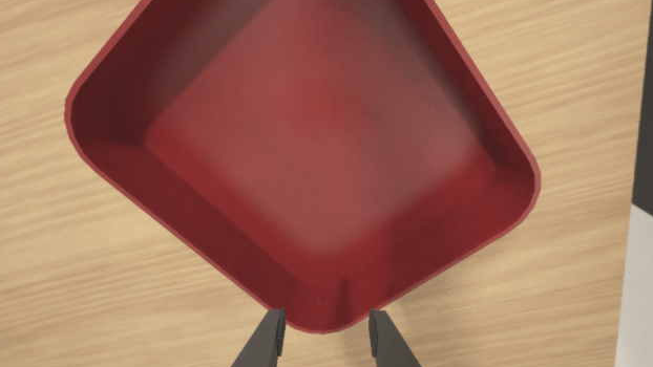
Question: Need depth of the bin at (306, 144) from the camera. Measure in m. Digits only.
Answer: 0.260

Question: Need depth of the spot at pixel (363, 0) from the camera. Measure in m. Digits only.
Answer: 0.218

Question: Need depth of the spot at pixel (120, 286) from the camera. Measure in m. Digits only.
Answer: 0.328

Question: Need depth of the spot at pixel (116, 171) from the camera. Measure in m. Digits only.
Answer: 0.224

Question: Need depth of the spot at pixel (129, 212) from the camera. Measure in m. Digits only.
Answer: 0.292

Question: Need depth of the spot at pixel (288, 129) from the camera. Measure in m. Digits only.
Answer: 0.255

